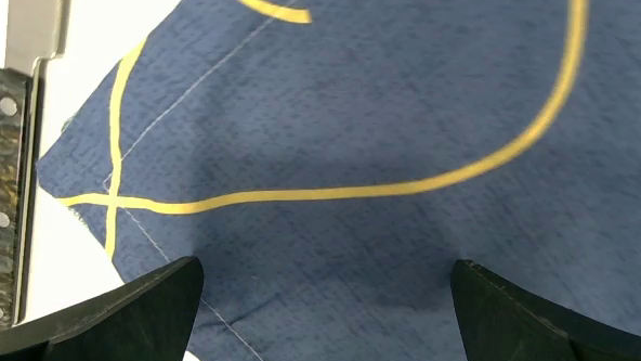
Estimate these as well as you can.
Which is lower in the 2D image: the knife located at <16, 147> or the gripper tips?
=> The gripper tips.
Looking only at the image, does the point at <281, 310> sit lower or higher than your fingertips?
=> Lower.
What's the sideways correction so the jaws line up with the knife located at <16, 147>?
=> Left: 11.2 centimetres.
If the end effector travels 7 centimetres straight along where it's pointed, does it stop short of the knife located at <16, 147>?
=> No.
